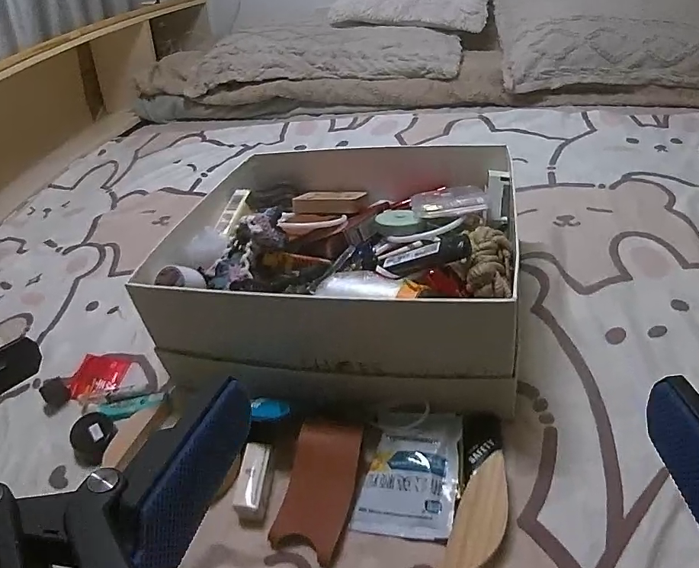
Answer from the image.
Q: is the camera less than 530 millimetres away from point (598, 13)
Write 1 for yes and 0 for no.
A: 0
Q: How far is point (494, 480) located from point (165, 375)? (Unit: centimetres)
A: It comes to 32.2 centimetres.
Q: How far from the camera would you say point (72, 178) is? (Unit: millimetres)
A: Depth: 886 millimetres.
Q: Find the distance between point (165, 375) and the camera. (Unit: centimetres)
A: It's about 43.8 centimetres away.
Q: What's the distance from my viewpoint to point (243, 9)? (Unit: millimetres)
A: Depth: 1331 millimetres.
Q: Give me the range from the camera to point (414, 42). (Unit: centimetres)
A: Roughly 97.1 centimetres.
